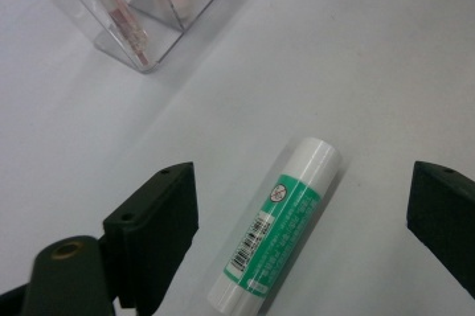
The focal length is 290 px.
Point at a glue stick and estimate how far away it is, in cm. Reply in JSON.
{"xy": [242, 286], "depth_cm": 13.1}
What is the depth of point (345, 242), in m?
0.157
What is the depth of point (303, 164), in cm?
14.7
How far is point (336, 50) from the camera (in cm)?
19.9
